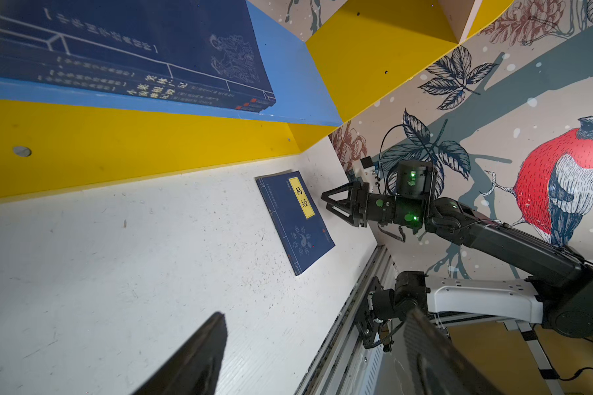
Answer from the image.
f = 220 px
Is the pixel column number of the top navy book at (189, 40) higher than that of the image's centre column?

No.

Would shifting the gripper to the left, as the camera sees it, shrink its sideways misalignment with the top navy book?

Yes.

